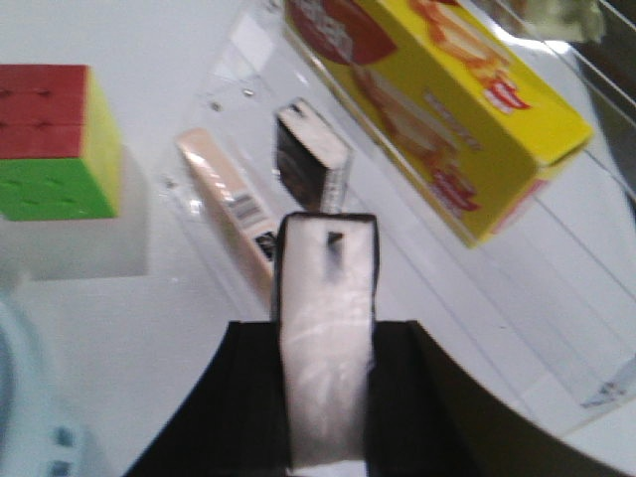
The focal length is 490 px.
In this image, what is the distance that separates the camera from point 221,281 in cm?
41.4

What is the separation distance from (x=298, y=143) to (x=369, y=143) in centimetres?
4.7

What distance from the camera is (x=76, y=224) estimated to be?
0.42 m

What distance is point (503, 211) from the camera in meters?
0.25

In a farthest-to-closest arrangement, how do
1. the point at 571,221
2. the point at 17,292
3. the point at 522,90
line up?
the point at 571,221, the point at 17,292, the point at 522,90

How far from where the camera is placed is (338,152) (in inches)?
12.18

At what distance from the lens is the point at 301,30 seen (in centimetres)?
31.8

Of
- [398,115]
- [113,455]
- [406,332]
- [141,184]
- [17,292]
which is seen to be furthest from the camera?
[141,184]

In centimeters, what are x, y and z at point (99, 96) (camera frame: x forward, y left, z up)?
(40.1, 17.5, 10.6)

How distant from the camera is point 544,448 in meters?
0.07

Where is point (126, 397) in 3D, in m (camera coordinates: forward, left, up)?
(0.366, 0.140, -0.126)

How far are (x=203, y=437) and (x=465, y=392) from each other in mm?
45

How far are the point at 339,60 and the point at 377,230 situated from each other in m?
0.22

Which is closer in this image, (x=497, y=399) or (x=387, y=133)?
(x=497, y=399)

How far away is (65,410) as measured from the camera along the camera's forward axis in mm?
354

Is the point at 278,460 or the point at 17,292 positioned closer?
the point at 278,460

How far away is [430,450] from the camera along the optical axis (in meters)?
0.07

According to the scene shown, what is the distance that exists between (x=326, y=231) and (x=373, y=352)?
26mm

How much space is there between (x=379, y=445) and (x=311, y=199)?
0.27 metres

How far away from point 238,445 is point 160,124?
0.45 meters

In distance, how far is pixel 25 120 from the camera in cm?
35.6

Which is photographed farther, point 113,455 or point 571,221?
point 571,221

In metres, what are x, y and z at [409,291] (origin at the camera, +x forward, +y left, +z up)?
(0.432, -0.084, -0.057)
